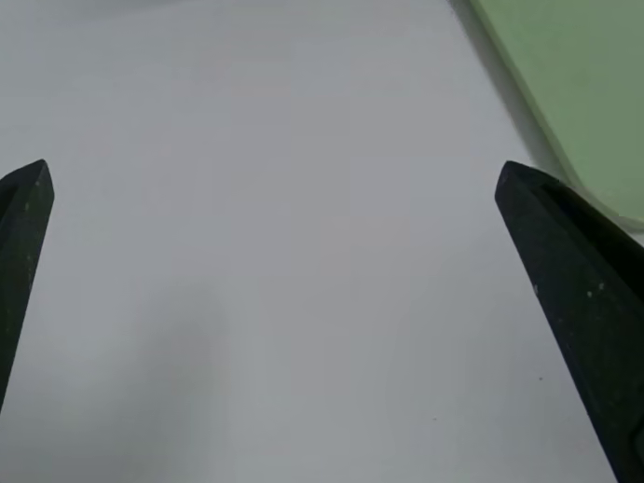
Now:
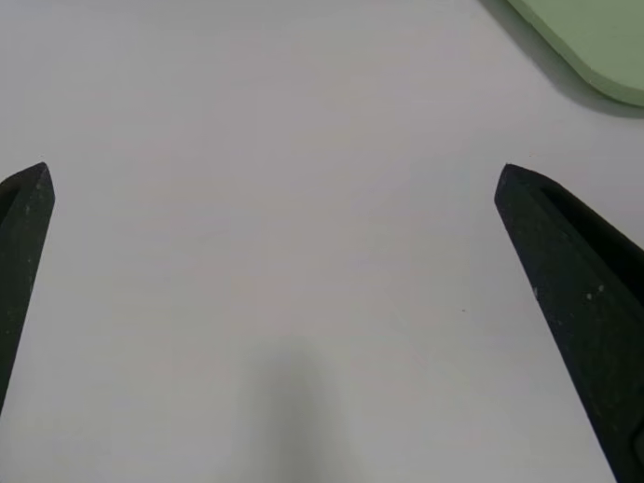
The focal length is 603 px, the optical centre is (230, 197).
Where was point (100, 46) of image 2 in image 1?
[97, 93]
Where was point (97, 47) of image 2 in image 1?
[94, 94]
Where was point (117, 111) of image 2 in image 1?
[125, 186]
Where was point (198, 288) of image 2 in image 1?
[221, 406]
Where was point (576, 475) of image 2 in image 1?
out of view
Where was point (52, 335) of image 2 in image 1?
[94, 451]
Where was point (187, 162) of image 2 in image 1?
[200, 258]
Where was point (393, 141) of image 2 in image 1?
[394, 245]
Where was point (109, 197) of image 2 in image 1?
[128, 296]
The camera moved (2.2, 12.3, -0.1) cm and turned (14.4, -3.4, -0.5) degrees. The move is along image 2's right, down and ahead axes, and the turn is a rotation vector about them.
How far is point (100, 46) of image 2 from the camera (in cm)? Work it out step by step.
In image 1: (97, 93)
Lens distortion: small
With the camera's turn undone = (97, 93) rotated by (-14.4, 3.4, 0.5) degrees = (136, 245)
Shift in y = 245 - 46 = 199 px
Pixels from centre = 245 - 197 = 48 px
Depth = (focal length * move down - pixels from centre * move ahead) / shift = (603 * 12.3 - 48 * (-0.1)) / 199 = (7416.9 - (-4.8)) / 199 = 7421.7 / 199 = 37.3 cm
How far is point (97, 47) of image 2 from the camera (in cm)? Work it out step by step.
In image 1: (94, 94)
Lens distortion: small
With the camera's turn undone = (94, 94) rotated by (-14.4, 3.4, 0.5) degrees = (133, 246)
Shift in y = 246 - 47 = 199 px
Pixels from centre = 246 - 197 = 49 px
Depth = (focal length * move down - pixels from centre * move ahead) / shift = (603 * 12.3 - 49 * (-0.1)) / 199 = (7416.9 - (-4.9)) / 199 = 7421.8 / 199 = 37.3 cm
